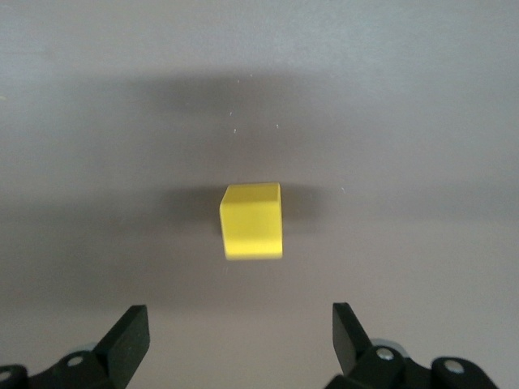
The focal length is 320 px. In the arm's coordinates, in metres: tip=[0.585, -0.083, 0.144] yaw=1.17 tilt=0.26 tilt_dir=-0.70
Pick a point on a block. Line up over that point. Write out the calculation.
Block: at (252, 221)
Spot straight below the gripper: (257, 220)
Offset right in the picture ≈ -0.004 m
Offset up in the picture ≈ -0.002 m
Picture right, in the arm's axes = (cos(yaw), sin(yaw)) = (cos(1.17), sin(1.17)) = (0.390, 0.921)
Picture up, in the arm's axes = (-sin(yaw), cos(yaw)) = (-0.921, 0.390)
Move = offset right × picture right + offset up × picture up = -0.004 × (0.390, 0.921) + (-0.002) × (-0.921, 0.390) = (0.000, -0.004) m
Target = tip + move = (0.585, -0.083) + (0.000, -0.004) = (0.585, -0.087) m
Distance to move = √(0.000² + (-0.004)²) = 0.004 m
Lined up before the move (within 0.02 m)? 0.004 < 0.02, so yes
